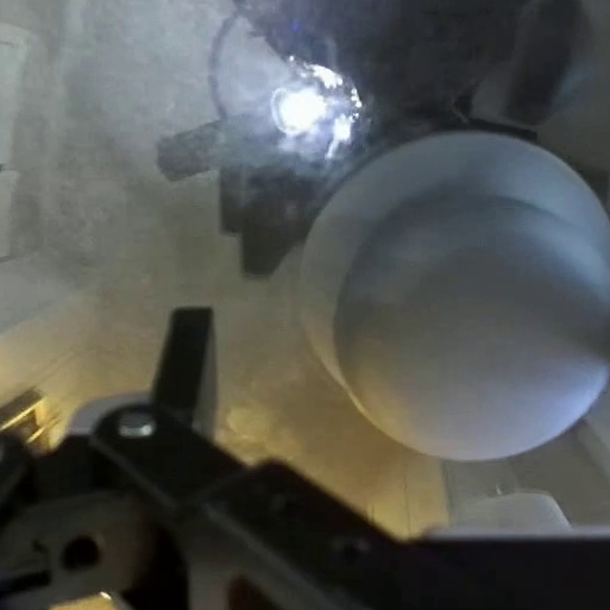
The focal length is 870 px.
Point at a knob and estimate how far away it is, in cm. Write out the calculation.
Position in the image: (466, 305)
Edges: (365, 164), (574, 421)
Size in the image = √((574 - 365)² + (421 - 164)²) = 331 px
Real size ≈ 5.9 cm
Depth = focal length · real size / size in the image = 870 · 5.9 / 331 = 15.5 cm
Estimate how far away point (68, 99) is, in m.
0.20
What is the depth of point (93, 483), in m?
0.11
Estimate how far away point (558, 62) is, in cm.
19.3
